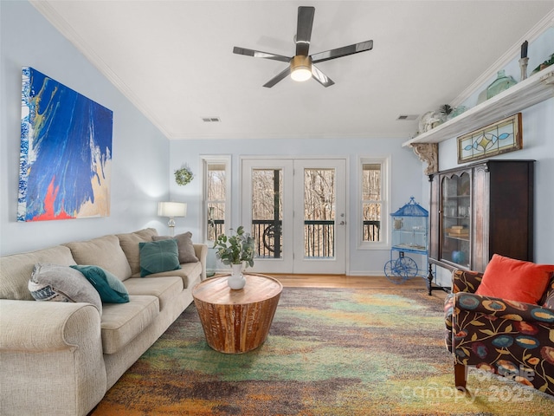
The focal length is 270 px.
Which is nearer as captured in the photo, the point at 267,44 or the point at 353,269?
the point at 267,44

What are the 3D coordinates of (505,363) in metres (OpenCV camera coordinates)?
(1.34, 0.91, 1.58)

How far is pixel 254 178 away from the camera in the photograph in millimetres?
4660

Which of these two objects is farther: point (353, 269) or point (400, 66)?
point (353, 269)

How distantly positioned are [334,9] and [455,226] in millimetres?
2624

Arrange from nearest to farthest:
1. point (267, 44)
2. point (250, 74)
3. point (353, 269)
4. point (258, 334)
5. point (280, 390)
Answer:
1. point (280, 390)
2. point (258, 334)
3. point (267, 44)
4. point (250, 74)
5. point (353, 269)

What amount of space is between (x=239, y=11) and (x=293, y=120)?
1.98 metres

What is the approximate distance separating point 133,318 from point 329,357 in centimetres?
145

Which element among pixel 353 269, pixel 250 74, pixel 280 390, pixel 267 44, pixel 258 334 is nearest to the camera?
pixel 280 390

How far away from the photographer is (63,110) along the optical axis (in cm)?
232

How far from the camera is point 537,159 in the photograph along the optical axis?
2408 millimetres

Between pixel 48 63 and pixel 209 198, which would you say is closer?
pixel 48 63

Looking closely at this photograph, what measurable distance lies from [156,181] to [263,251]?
6.77 ft

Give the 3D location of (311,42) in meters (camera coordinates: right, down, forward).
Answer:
(0.32, -1.57, 2.57)

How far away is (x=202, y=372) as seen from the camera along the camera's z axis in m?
1.91

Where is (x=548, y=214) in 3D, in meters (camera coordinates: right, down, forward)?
(2.31, 0.06, 2.31)

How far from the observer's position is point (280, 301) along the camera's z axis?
331 centimetres

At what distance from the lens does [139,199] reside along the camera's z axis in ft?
12.1

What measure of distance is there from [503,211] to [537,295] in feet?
3.16

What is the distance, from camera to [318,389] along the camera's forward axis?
1.74m

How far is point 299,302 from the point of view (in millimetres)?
3279

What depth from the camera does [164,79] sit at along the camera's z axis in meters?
3.20

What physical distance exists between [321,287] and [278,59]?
9.71 feet
